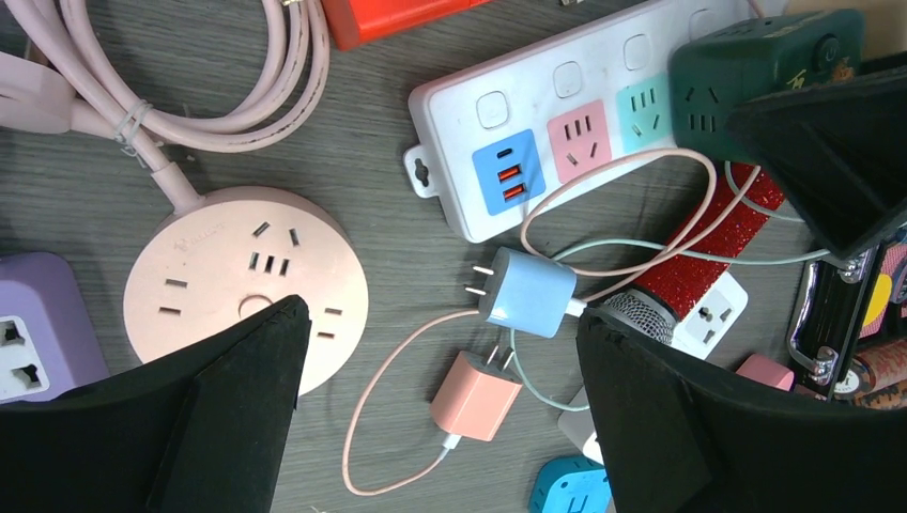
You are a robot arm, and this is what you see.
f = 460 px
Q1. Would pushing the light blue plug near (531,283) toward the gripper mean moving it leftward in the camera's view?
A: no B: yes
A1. B

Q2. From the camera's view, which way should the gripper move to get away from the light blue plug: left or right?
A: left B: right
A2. A

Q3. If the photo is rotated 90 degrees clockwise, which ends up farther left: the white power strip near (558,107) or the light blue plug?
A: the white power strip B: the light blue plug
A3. B

